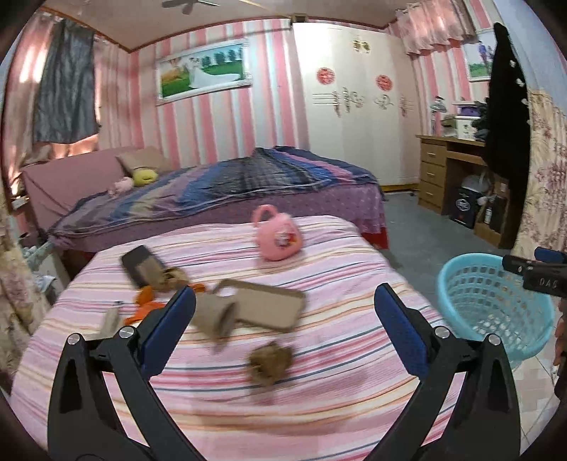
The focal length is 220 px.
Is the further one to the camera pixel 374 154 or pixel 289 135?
pixel 289 135

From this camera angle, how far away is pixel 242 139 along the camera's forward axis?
8.848 feet

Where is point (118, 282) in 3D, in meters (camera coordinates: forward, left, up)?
(0.358, 0.350, -0.120)

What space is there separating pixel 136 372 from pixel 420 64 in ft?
10.999

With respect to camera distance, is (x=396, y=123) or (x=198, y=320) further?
(x=396, y=123)

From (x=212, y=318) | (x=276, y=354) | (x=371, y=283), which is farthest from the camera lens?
(x=371, y=283)

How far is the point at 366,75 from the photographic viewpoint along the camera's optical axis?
1.992 m

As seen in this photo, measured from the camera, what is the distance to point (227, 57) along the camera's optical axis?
2.218m

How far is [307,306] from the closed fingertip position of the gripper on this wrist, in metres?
0.174

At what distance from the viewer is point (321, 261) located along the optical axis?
0.372 metres

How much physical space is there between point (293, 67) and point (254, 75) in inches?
20.45

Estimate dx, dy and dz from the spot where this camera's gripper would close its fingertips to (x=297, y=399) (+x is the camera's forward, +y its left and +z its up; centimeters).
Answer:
(3.0, -1.4, -13.1)

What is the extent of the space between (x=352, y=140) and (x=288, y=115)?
95.9cm

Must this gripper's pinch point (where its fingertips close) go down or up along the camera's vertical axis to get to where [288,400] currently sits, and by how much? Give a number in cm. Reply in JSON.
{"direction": "down", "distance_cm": 13.2}

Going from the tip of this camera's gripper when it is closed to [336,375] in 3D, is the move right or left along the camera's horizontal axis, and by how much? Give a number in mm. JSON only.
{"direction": "right", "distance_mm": 54}

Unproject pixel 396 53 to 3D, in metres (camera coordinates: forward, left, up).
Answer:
(1.882, -1.470, 2.231)

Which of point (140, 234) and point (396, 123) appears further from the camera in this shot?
point (396, 123)

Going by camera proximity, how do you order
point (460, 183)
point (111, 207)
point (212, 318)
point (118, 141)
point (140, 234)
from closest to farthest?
1. point (212, 318)
2. point (140, 234)
3. point (111, 207)
4. point (460, 183)
5. point (118, 141)

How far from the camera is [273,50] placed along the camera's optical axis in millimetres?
2260

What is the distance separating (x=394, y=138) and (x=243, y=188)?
219.9 cm

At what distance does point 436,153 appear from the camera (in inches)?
63.21

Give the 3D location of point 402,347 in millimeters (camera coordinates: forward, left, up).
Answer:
(72, -50, -52)

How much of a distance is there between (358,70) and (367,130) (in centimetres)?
76.1

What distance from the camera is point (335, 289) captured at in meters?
0.302

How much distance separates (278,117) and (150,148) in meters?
1.792

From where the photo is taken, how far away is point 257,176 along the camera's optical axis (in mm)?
1077

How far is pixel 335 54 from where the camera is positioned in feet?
6.146
